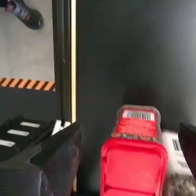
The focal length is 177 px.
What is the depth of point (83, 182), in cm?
25.2
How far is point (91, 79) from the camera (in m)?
0.20
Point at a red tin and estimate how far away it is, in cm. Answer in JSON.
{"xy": [134, 151], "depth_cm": 12.6}
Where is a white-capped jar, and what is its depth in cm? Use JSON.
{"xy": [175, 158], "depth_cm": 16.4}
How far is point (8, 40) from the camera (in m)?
1.13
